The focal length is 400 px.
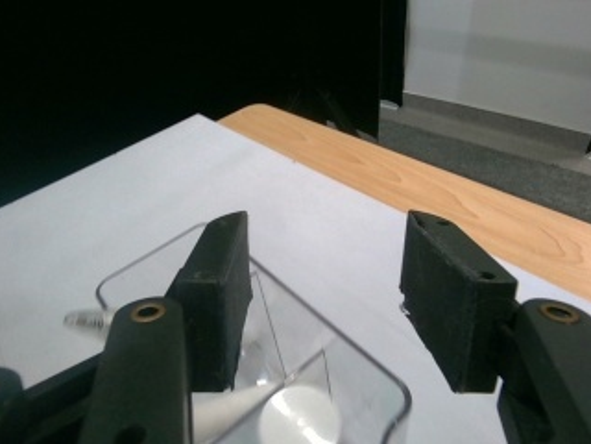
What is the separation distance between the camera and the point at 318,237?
0.330 meters

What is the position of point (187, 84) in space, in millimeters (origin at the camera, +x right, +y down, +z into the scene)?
(-299, -380, 1102)

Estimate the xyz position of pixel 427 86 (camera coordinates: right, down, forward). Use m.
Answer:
(0.556, -0.573, 1.694)

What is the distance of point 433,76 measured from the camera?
1.653m

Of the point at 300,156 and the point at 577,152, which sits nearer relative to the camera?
the point at 300,156

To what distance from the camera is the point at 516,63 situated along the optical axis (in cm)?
140.4

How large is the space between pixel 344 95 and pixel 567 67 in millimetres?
726

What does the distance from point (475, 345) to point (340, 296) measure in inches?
8.26

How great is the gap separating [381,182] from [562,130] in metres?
1.328

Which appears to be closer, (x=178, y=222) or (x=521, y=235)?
(x=521, y=235)

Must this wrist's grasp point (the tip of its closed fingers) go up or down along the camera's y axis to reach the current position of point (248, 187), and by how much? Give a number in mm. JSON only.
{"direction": "up", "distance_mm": 40}

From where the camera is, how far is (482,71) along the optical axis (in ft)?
4.911

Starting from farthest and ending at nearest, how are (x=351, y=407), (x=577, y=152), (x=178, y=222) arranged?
(x=577, y=152), (x=178, y=222), (x=351, y=407)

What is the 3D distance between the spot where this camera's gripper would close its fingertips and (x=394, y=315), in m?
0.169

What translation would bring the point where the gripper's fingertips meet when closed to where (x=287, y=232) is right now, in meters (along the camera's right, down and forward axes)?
(-0.015, 0.002, 0.228)

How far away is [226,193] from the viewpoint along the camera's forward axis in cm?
39.5

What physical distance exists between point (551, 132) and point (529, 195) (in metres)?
0.270

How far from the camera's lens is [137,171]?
449 mm

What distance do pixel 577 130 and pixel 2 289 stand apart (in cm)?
164.1

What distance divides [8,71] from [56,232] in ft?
2.078

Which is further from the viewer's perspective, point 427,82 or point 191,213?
point 427,82

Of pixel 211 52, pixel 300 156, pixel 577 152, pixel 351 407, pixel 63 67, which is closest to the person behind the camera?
pixel 351 407

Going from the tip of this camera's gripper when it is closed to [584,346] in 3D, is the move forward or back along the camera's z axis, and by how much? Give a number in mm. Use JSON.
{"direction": "back", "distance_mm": 56}

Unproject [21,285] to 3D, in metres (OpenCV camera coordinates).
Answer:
(-0.230, 0.054, 0.332)

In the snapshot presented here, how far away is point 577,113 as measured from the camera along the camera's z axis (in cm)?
135.5

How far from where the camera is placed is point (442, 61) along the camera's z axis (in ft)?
5.220

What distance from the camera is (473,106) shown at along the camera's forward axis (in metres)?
1.590
